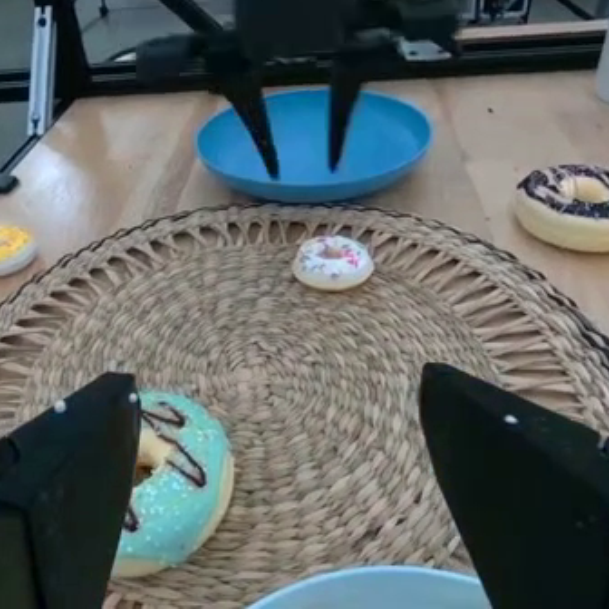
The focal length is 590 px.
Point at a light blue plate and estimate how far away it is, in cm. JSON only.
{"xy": [390, 131], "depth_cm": 51.4}
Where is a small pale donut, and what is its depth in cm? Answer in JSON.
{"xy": [334, 265], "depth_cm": 35.1}
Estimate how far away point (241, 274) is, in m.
0.379
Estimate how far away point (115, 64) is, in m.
0.745
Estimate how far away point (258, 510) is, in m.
0.248
